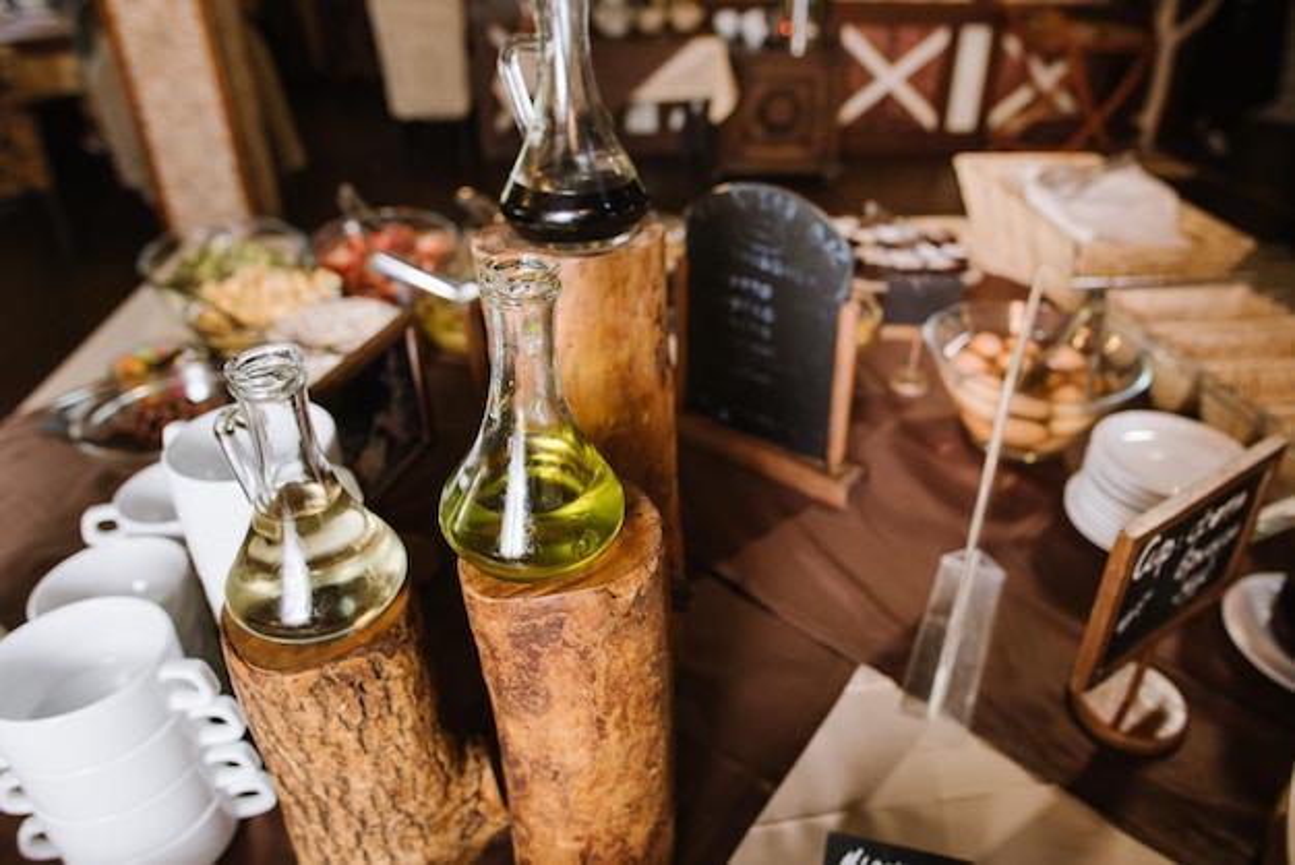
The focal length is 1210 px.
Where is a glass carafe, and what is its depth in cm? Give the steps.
Position in the image: (528, 448)
Endpoints: (520, 253), (536, 580)
Size in the image = √((536 - 520)² + (580 - 253)²) = 327 px
Physical size ≈ 18.3 cm
Distance = focal length × physical size / size in the image = 1210 × 18.3 / 327 = 67.7 cm
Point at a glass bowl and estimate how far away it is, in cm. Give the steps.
Position in the image: (1043, 379)
Endpoints: (929, 350), (1142, 392)
Size in the image = √((1142 - 929)² + (392 - 350)²) = 217 px
Physical size ≈ 20.0 cm
Distance = focal length × physical size / size in the image = 1210 × 20.0 / 217 = 111.5 cm
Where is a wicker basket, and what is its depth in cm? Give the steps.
Position in the image: (1060, 253)
Endpoints: (965, 205), (1236, 265)
Size in the image = √((1236 - 965)² + (265 - 205)²) = 278 px
Physical size ≈ 35.1 cm
Distance = focal length × physical size / size in the image = 1210 × 35.1 / 278 = 152.8 cm
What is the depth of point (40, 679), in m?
0.764
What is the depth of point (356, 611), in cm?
69.2
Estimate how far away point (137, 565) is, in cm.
86.5
